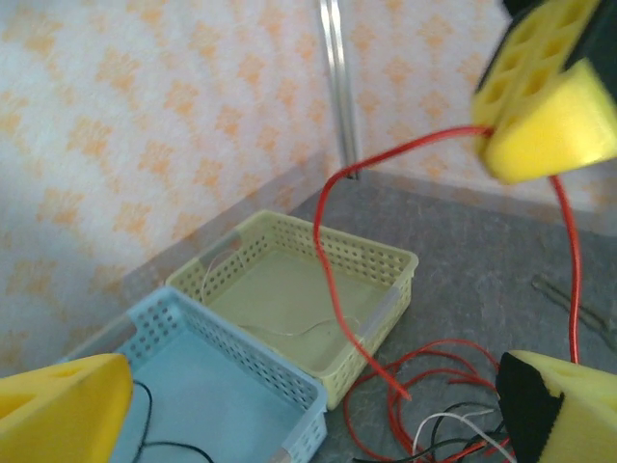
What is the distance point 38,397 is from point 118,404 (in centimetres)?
2.6

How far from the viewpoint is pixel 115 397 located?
91mm

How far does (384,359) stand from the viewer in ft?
1.52

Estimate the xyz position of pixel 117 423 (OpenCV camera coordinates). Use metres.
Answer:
(-0.046, 0.047, 0.092)

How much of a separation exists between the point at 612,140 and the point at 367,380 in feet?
1.27

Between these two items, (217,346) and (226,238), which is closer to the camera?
(217,346)

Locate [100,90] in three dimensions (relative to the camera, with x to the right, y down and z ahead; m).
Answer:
(-0.256, -0.179, 0.475)

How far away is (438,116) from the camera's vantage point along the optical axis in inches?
27.73

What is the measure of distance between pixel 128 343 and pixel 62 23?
39.3 cm

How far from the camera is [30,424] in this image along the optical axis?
6.5cm

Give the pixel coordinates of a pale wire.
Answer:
(286, 334)

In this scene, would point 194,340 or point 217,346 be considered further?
point 194,340

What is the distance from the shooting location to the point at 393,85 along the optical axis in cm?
72.8

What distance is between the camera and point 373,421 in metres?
0.41

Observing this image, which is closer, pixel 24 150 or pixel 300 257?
pixel 24 150

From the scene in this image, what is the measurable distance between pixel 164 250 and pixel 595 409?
60.2 cm

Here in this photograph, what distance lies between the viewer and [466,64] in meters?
0.62

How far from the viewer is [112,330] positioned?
1.567 feet
